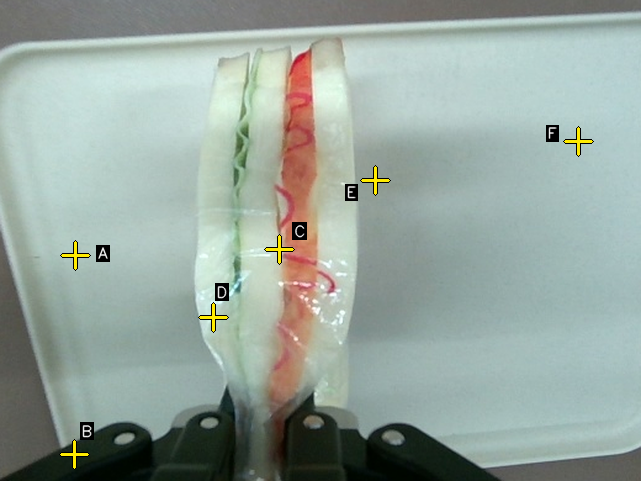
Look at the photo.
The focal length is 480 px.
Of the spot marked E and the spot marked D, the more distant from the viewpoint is the spot marked E.
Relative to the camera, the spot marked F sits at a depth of 25.3 centimetres.
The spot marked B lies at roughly 10.4 centimetres from the camera.
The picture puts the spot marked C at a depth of 13.0 centimetres.
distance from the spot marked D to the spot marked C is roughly 2.5 centimetres
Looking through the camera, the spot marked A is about 25.2 centimetres away.
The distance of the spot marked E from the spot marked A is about 16.4 centimetres.
